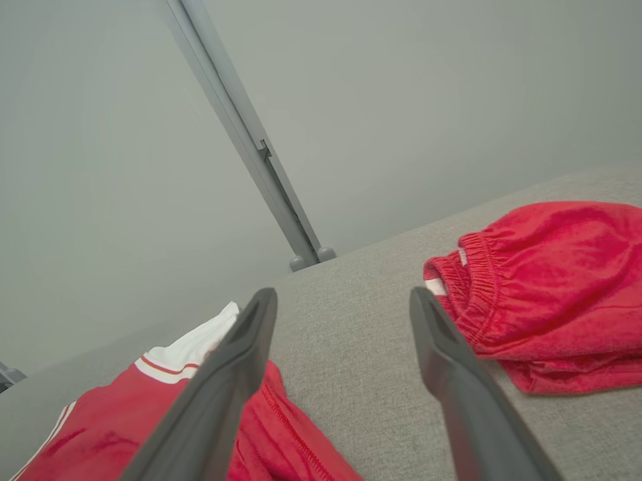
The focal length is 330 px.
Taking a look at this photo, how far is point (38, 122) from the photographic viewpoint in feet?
2.136

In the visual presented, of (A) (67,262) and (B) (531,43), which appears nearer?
(B) (531,43)

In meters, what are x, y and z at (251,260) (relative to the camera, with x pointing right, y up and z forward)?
(-0.161, -0.048, 0.766)

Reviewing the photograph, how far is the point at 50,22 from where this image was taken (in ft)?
1.898

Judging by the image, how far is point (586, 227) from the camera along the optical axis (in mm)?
220

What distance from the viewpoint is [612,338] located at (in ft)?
0.488

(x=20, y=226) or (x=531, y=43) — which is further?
(x=20, y=226)

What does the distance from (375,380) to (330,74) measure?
0.535m

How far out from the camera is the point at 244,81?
607 mm

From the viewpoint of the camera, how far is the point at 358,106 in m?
0.612

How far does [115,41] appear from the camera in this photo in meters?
0.590

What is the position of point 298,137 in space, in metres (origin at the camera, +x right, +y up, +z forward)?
(-0.042, 0.194, 0.643)

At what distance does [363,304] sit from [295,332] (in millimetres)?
69

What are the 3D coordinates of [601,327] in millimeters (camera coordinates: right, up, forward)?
(141, -44, 153)

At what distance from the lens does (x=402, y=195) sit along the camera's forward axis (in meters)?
0.680

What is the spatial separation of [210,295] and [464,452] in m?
0.811

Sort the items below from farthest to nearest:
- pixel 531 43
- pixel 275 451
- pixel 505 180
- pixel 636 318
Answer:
pixel 505 180 → pixel 531 43 → pixel 275 451 → pixel 636 318

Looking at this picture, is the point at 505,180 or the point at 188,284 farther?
the point at 188,284

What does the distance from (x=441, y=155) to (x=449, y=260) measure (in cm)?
44.3

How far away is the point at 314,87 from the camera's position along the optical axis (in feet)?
1.976

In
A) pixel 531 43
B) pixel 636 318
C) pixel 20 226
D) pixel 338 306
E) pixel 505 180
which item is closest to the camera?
pixel 636 318

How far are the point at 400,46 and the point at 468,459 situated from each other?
24.93 inches

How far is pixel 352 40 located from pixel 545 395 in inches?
22.90
